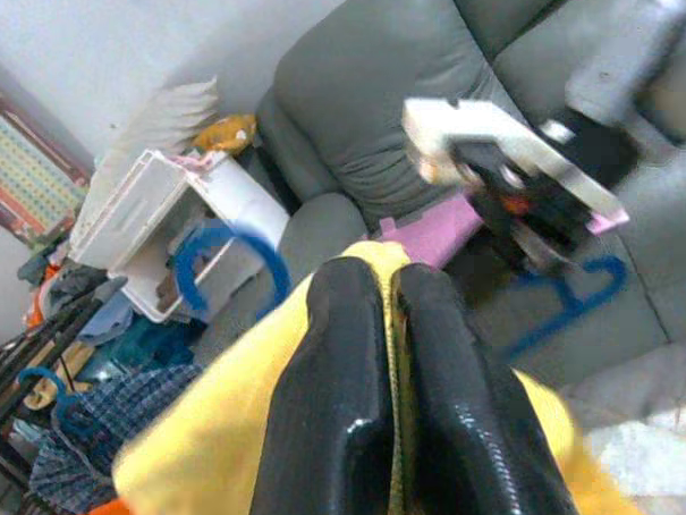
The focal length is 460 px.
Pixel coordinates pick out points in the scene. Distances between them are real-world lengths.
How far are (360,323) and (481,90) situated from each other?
1.199 m

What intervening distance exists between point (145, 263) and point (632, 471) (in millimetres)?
1176

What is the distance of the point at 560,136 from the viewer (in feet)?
0.783

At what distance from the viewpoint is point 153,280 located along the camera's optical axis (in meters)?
1.202

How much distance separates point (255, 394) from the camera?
0.098 metres

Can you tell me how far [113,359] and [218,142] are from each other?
2.099ft

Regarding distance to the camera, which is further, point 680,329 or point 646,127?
point 680,329

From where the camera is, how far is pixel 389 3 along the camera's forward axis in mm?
1086

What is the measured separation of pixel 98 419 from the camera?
2.230 ft

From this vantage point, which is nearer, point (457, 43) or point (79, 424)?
point (79, 424)

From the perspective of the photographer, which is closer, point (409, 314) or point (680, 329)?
point (409, 314)

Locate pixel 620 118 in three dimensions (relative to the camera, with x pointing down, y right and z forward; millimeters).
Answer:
(-72, 145, 234)

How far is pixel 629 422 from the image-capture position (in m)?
0.849

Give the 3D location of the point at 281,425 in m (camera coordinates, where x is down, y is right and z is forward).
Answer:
(0.022, -0.008, 0.061)

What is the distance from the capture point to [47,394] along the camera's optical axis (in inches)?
45.22

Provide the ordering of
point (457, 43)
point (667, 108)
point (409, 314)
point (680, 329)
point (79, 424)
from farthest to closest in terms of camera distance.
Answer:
1. point (457, 43)
2. point (680, 329)
3. point (79, 424)
4. point (667, 108)
5. point (409, 314)

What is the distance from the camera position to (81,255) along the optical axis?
1105 mm

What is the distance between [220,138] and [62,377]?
0.736 m

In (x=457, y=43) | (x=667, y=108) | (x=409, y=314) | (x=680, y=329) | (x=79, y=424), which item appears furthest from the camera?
(x=457, y=43)

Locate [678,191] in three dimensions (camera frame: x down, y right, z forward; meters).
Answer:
(-0.099, 0.500, 0.667)

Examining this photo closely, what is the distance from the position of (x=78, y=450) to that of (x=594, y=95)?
79.8 cm

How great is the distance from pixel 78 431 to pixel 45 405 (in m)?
0.575

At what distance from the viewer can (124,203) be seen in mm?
1060
